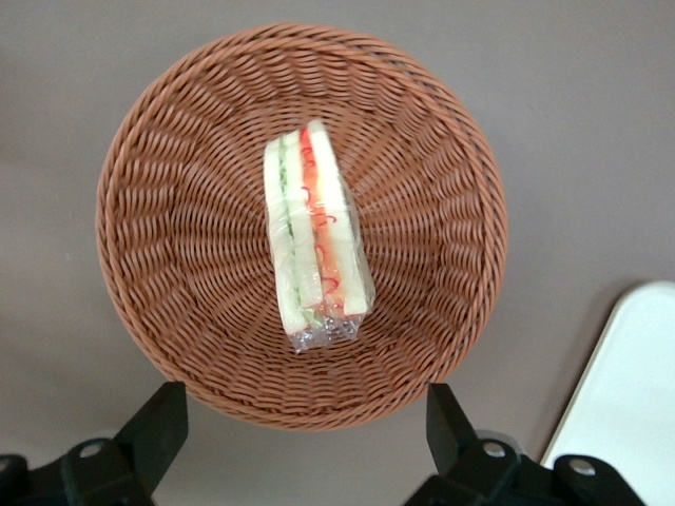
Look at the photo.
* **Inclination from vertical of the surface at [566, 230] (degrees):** 90
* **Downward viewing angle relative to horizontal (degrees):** 78
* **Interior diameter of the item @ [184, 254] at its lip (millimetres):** 272
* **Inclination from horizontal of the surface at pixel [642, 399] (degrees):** 0
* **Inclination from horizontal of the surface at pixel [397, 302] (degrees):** 8
